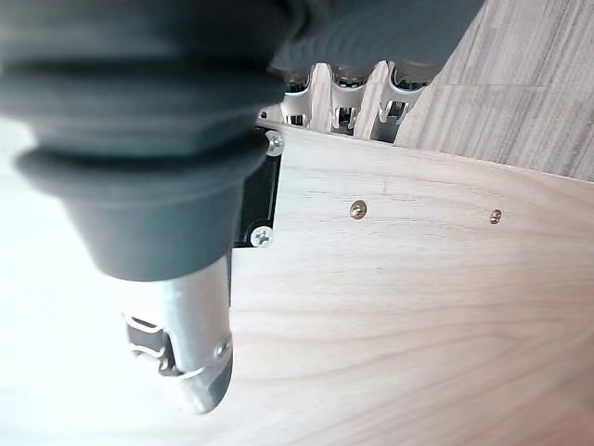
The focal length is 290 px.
Prompt: Is it pixel (44, 209) or pixel (213, 217) that's farther from the camera?
Response: pixel (44, 209)

Prompt: How far is pixel (170, 241) from where the picture was taken? In centimeters, please.
Response: 6.6

Prompt: What's the camera's distance to pixel (180, 367)? In centimeters, please.
Response: 8.6

Prompt: If I'm looking through this camera, how far away is pixel (141, 207)? In centimeters, please.
Response: 5.8

Prompt: Could you tell me how far apart pixel (141, 207) and pixel (180, 367) really are? In centimeters, please.
Response: 5.2

Prompt: Estimate how far from the lens pixel (128, 240) is. In centimeters, please.
Response: 6.4

Prompt: What depth does the camera see pixel (174, 315) at? In centimeters, please.
Response: 7.9

Prompt: Estimate how far pixel (170, 241) lies from pixel (213, 217) in the physical scene. In centimeters, please.
Response: 1.1

